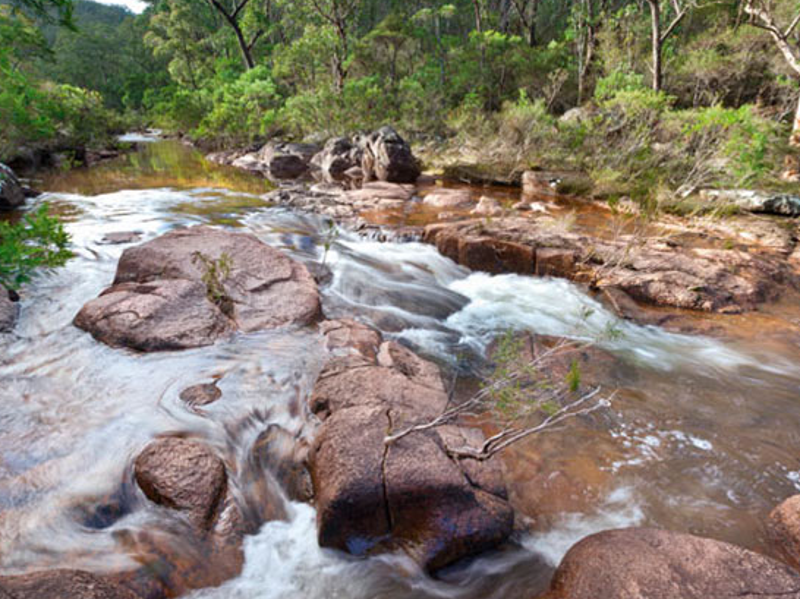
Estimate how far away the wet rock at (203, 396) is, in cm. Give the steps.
Edge pixels: (179, 397), (221, 391)
Actual size ≈ 33.7 cm
Apparent size = √((221 − 179)² + (397 − 391)²) = 42 px
Focal length ≈ 430 px
Distance from the camera = focal length × actual size / apparent size = 430 × 33.7 / 42 = 345.0 cm
